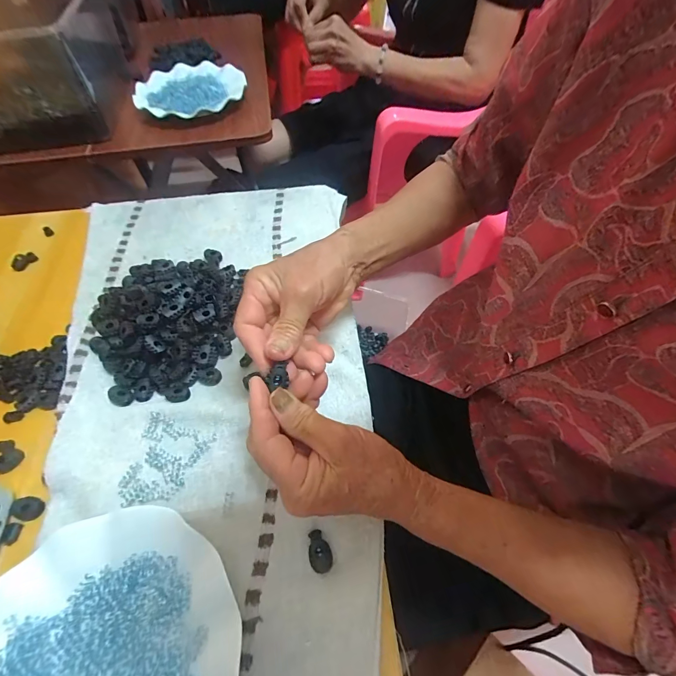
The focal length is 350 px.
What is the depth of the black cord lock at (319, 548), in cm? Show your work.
Edge pixels: (315, 528), (324, 574)
True span ≈ 3.5 cm
Apparent span = √((324 − 315)² + (574 − 528)²) = 47 px
Distance = focal length × true span ÷ apparent span = 350 × 3.5 ÷ 47 = 26.1 cm
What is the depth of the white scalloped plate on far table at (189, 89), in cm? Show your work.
Edge pixels: (132, 95), (246, 86)
True span ≈ 19.8 cm
Apparent span = √((246 − 132)² + (95 − 86)²) = 114 px
Distance = focal length × true span ÷ apparent span = 350 × 19.8 ÷ 114 = 60.8 cm
